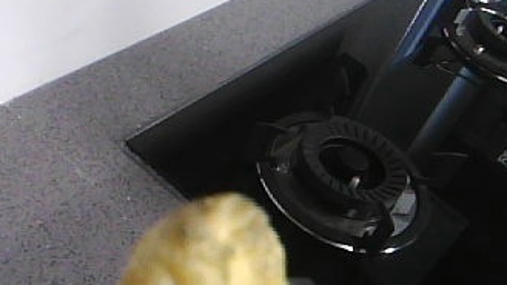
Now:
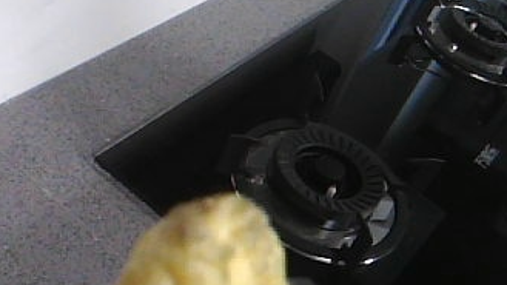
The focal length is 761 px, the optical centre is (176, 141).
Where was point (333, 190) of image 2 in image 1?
[357, 180]
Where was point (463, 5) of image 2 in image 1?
[489, 8]
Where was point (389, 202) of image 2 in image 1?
[411, 195]
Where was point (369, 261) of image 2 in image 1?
[390, 250]
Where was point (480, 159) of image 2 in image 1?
[503, 158]
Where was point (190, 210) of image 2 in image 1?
moved
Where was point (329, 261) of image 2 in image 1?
[350, 248]
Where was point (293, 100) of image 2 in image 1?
[319, 95]
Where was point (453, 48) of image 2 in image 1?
[479, 50]
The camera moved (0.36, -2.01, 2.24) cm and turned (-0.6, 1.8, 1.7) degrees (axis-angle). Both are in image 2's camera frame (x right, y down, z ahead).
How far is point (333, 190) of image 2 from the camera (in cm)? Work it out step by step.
In image 1: (357, 180)
Lens distortion: small
Without the rotation = (357, 180) rotated by (0.6, -1.8, -1.7) degrees = (333, 167)
Shift in y = 167 - 190 = -23 px
Pixels from centre = 167 - 141 = 26 px
Depth = (focal length * move down - pixels from centre * move ahead) / shift = (761 * (-2.01) - 26 * 2.24) / (-23) = (-1529.61 - 58.24) / (-23) = -1587.85 / (-23) = 69.0 cm
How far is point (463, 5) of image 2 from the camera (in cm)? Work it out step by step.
In image 1: (489, 8)
Lens distortion: small
Without the rotation = (489, 8) rotated by (0.6, -1.8, -1.7) degrees = (458, -7)
Shift in y = -7 - 5 = -12 px
Pixels from centre = -7 - 141 = -148 px
Depth = (focal length * move down - pixels from centre * move ahead) / shift = (761 * (-2.01) - (-148) * 2.24) / (-12) = (-1529.61 - (-331.52)) / (-12) = -1198.09 / (-12) = 99.8 cm
